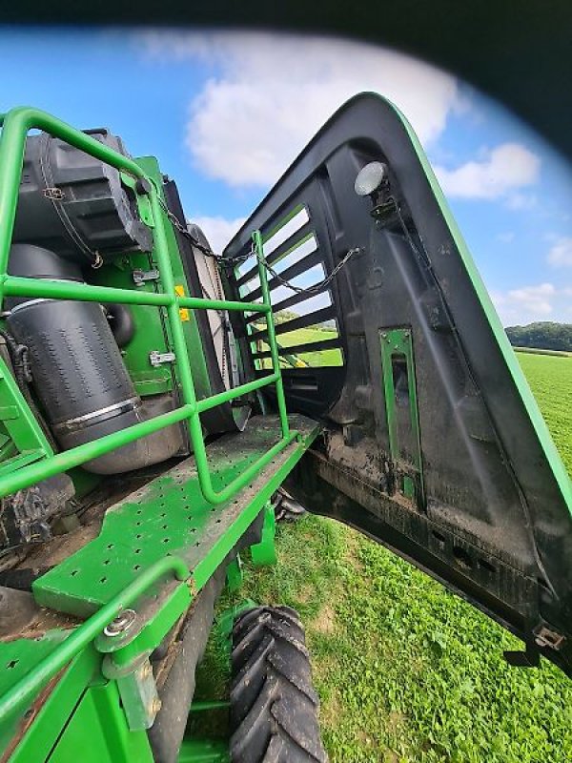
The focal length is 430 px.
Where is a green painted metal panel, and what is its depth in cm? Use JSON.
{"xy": [174, 521], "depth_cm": 114.6}
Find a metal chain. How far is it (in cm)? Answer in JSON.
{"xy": [263, 259], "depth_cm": 164.0}
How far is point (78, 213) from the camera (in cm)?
132.5
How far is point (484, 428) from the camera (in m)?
1.097
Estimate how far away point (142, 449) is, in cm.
149.6
